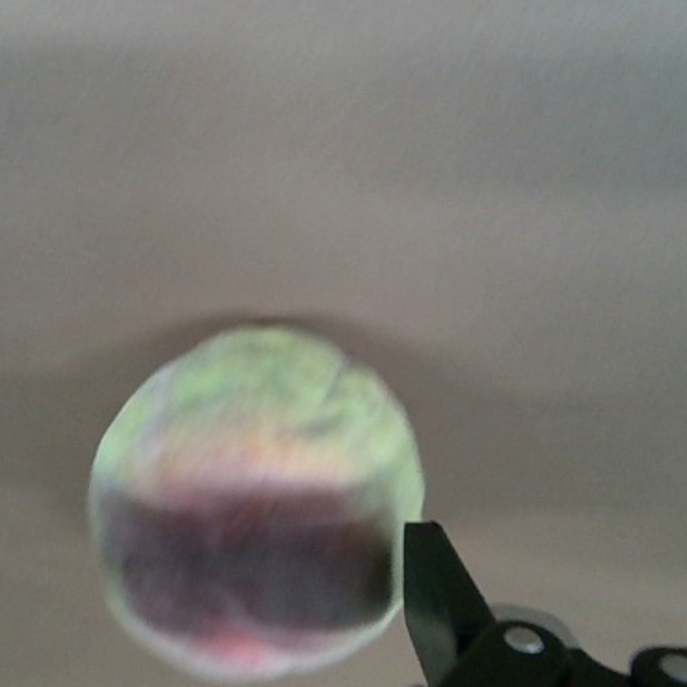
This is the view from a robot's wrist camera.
1. Please tell me how far I should go up or down in the gripper's frame to center on the pale fruit at (255, 503).
In the gripper's frame, the pale fruit at (255, 503) sits relative to its pointing line, up or down, at 1.6 cm up.
2. How far should the hand move laterally to line up with the pale fruit at (255, 503)?
The horizontal offset in the image from the tool tip to the pale fruit at (255, 503) is 1.4 cm to the right.
